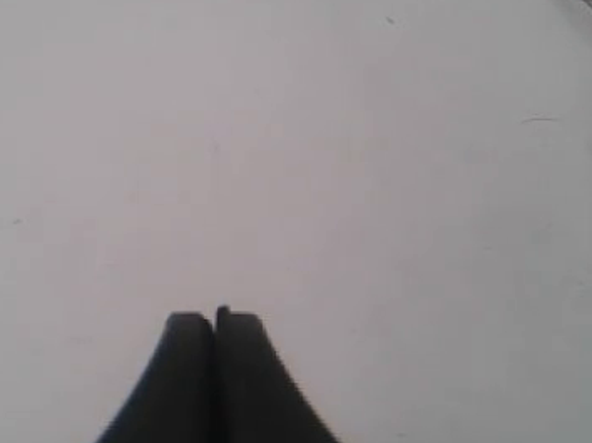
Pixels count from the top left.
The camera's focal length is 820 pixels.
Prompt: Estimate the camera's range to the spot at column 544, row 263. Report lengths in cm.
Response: 29.5 cm

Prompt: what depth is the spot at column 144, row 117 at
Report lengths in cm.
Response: 35.5 cm

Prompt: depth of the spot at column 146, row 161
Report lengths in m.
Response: 0.336 m

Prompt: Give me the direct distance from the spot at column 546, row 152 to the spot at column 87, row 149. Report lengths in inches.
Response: 7.3 in

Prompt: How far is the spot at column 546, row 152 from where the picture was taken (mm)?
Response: 335 mm

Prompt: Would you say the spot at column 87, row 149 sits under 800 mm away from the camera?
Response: yes

